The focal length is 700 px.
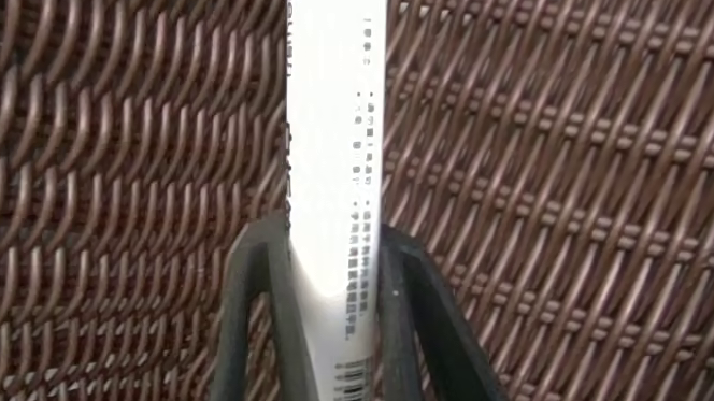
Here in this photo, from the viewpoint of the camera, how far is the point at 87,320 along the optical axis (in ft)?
0.570

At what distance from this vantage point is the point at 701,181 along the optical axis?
0.155 m

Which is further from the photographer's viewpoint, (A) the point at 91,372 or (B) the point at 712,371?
(A) the point at 91,372

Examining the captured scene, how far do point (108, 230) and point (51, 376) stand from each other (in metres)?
0.042

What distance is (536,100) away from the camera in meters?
0.169

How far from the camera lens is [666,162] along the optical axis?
157 millimetres

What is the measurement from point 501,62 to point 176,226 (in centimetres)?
9.4

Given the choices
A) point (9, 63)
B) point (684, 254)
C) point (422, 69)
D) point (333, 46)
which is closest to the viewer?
point (333, 46)

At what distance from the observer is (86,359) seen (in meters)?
0.178

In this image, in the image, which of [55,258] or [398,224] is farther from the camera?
[398,224]

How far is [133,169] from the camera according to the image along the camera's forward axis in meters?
0.169

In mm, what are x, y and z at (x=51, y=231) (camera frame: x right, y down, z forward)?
(-72, 7, 156)

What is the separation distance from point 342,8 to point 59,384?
12.7cm

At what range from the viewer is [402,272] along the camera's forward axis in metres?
0.117

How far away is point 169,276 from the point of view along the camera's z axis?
7.54 inches

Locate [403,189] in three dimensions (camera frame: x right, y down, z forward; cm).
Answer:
(1.1, -0.2, 18.2)

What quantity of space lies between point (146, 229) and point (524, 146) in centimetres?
9.7

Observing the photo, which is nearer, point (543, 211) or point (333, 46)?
point (333, 46)

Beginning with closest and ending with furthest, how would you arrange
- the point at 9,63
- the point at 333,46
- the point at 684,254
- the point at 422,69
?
the point at 333,46 < the point at 9,63 < the point at 684,254 < the point at 422,69

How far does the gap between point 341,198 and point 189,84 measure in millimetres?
77

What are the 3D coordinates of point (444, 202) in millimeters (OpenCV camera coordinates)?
(21, 1, 177)

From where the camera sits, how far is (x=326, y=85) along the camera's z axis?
109mm

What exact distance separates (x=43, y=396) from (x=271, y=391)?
64mm
